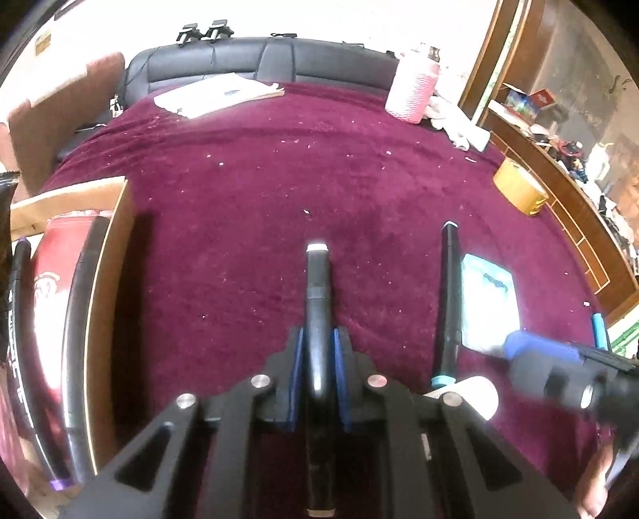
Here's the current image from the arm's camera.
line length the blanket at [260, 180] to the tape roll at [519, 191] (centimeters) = 40
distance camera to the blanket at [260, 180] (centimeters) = 20
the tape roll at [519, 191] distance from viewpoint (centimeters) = 29
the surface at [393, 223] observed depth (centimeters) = 20
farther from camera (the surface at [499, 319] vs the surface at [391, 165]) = surface at [391, 165]
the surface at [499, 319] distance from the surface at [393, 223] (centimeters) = 12
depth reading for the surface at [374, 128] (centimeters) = 33
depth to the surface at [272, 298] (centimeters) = 14
